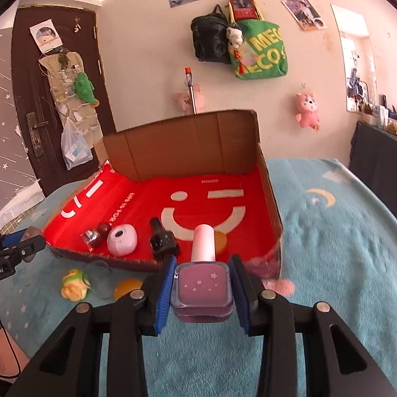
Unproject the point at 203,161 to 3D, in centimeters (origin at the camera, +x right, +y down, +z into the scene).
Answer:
(1.1, -7.7, 39.2)

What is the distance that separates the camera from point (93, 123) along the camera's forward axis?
1.074m

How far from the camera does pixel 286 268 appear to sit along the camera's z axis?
0.184 meters

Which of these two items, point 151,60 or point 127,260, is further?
point 151,60

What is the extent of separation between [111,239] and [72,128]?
1.023m

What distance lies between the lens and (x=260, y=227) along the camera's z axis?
240 mm

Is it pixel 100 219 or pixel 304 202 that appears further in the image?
pixel 100 219

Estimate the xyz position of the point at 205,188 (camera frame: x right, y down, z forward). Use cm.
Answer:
(1.3, -2.0, 36.6)

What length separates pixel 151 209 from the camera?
0.328 metres

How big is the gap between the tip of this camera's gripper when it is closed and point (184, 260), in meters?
0.100

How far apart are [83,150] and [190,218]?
38.64 inches

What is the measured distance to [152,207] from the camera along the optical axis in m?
0.332

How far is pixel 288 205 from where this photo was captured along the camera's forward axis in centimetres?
28.1

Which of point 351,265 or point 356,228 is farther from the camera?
point 356,228

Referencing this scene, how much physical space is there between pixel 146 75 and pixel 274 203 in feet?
4.427

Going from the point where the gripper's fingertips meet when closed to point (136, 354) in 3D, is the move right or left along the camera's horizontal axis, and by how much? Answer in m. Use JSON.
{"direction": "left", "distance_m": 0.023}

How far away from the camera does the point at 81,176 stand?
41.43 inches

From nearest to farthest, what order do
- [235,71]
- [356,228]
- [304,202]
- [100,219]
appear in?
[356,228], [304,202], [100,219], [235,71]

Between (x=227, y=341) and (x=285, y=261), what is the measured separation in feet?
0.369

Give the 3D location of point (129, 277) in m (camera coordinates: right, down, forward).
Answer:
(-0.088, 0.098, 0.210)

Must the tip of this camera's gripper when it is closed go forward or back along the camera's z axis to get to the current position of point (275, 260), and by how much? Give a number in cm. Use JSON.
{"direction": "forward", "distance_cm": 2.2}

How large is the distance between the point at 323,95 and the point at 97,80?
5.225ft

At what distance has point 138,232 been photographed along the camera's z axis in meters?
0.278

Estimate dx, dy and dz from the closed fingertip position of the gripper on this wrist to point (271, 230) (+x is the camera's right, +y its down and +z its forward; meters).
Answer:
(0.080, -0.010, 0.075)

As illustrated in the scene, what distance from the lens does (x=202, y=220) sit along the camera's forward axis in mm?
282

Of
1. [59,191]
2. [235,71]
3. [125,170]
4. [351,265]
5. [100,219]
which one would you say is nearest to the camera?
[351,265]

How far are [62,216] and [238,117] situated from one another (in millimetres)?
379
